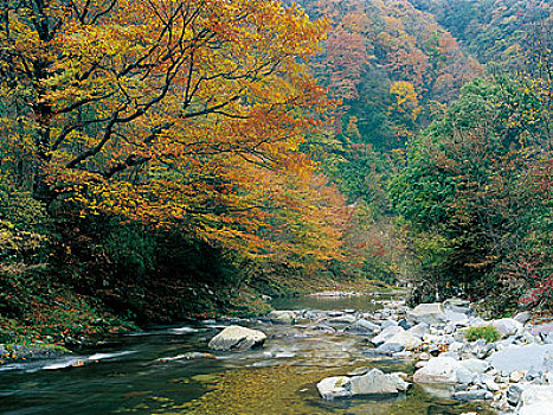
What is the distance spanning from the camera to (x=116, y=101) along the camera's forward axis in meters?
11.4

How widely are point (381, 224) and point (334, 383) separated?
39.4 metres

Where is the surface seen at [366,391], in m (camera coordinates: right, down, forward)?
(1.03, 2.11, 5.77)

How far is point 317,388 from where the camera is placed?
6020mm

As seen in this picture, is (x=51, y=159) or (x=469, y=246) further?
(x=469, y=246)

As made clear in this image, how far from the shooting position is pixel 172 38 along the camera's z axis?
10.1 m

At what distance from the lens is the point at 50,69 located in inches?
446

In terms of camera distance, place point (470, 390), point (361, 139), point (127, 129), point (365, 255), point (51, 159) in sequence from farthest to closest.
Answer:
point (361, 139), point (365, 255), point (127, 129), point (51, 159), point (470, 390)

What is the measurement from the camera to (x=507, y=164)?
1432 cm

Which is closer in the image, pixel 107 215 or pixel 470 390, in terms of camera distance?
pixel 470 390

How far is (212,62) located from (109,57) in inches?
81.4

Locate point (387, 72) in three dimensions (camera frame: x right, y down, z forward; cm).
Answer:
(1313, -1582, 5931)

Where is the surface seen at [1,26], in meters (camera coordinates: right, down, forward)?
(-5.84, -3.85, 10.97)

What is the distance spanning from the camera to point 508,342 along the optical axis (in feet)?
25.0

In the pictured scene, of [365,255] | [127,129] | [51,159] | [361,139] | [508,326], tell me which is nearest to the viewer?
[508,326]

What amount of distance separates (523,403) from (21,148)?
10.1 metres

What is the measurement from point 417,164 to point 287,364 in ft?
32.6

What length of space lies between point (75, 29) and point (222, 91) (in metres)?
3.23

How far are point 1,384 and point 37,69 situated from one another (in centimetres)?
782

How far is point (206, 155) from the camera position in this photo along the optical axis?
40.9 feet

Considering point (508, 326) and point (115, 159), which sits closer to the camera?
point (508, 326)

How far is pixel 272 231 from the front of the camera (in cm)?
2181

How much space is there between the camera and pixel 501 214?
43.5 ft
